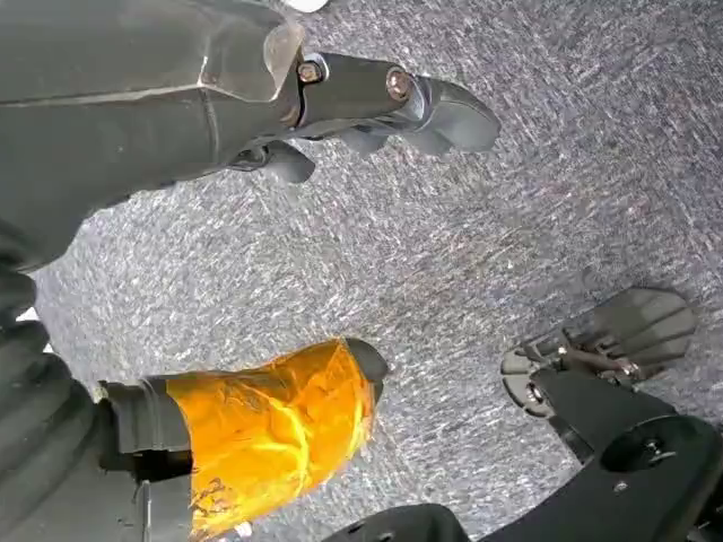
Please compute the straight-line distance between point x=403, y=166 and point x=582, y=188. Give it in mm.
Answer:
217mm
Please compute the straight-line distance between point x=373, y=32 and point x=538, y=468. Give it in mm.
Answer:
590mm
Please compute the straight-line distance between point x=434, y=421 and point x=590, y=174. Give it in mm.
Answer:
380mm
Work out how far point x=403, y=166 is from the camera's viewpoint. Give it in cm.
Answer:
63.3cm
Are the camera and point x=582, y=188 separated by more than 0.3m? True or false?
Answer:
true
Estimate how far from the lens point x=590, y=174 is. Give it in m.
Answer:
0.522m
